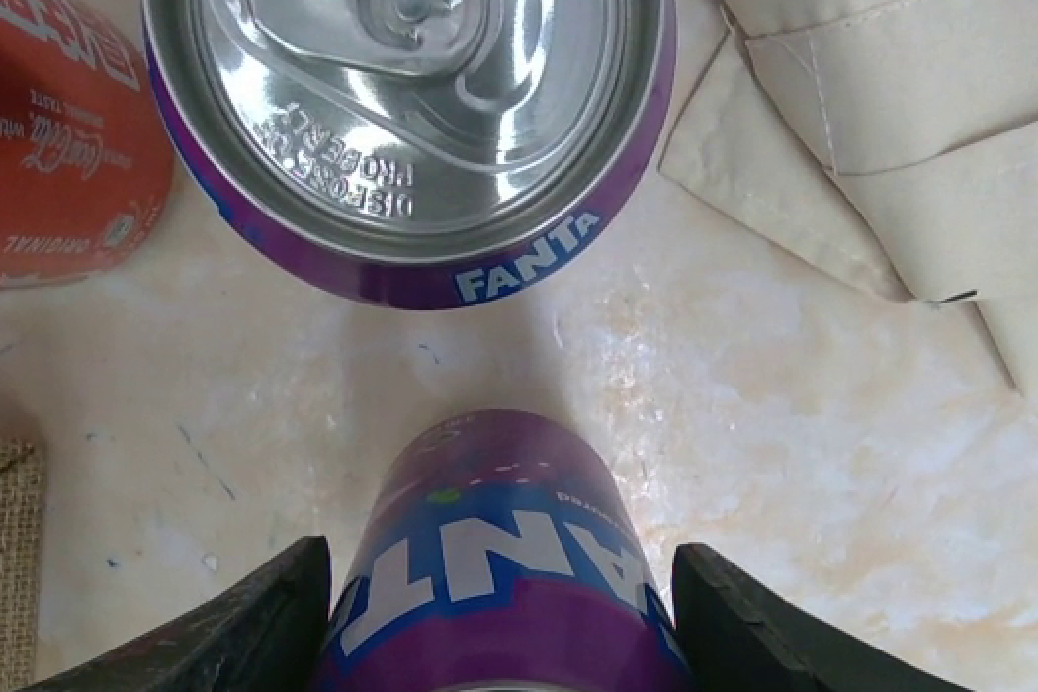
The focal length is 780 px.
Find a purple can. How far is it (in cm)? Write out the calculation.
Location: (422, 139)
Edge pixels: (174, 140), (657, 140)
Apparent size = 657 - 174 = 483 px
Real size ≈ 5.6 cm
Depth = focal length * real size / apparent size = 780 * 5.6 / 483 = 9.0 cm
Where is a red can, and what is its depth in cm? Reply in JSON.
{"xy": [36, 157], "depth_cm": 12.0}
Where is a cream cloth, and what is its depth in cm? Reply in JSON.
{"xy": [940, 129], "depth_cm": 16.7}
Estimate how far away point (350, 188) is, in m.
0.085
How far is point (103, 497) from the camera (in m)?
0.204
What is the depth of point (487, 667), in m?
0.092
